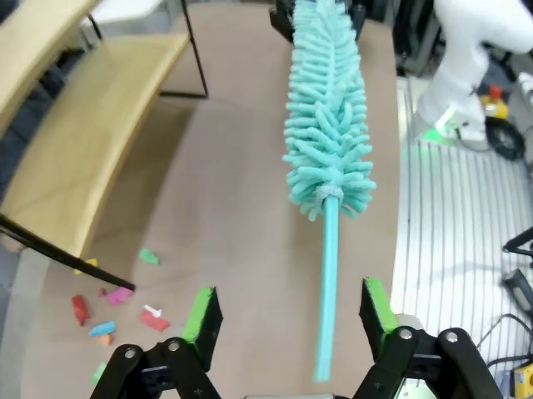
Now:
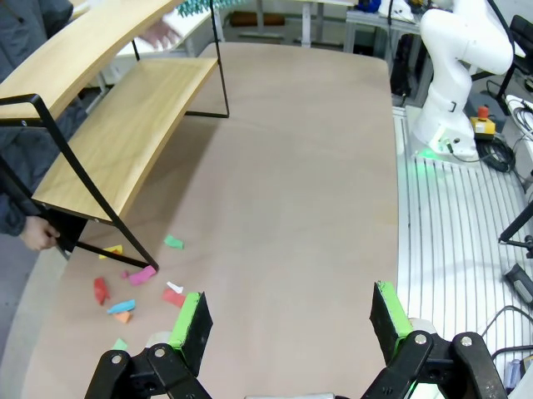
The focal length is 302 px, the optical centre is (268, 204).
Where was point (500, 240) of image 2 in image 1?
[505, 248]
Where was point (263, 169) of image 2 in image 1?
[247, 165]
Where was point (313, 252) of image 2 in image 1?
[302, 270]
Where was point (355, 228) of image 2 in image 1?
[350, 240]
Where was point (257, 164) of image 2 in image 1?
[241, 159]
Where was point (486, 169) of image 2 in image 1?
[495, 156]
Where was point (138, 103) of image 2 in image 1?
[97, 100]
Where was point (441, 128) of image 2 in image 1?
[450, 110]
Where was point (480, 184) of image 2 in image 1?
[487, 174]
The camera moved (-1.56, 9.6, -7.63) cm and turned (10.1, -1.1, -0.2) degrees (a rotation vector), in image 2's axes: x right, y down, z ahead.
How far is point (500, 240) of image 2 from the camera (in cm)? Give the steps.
Same point in image 1: (505, 248)
Lens distortion: too large to triangulate
Depth: about 52.7 cm
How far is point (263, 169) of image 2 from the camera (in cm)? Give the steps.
Same point in image 1: (247, 165)
Lens distortion: small
Without the rotation = (247, 165) rotated by (-10.1, 1.1, 0.2) degrees = (253, 218)
Shift in y = 218 - 169 = 49 px
Pixels from centre = 218 - 204 = 14 px
Depth = (focal length * move down - pixels from centre * move ahead) / shift = (302 * 9.6 - 14 * (-7.63)) / 49 = (2899.2 - (-106.82)) / 49 = 3006.02 / 49 = 61.3 cm
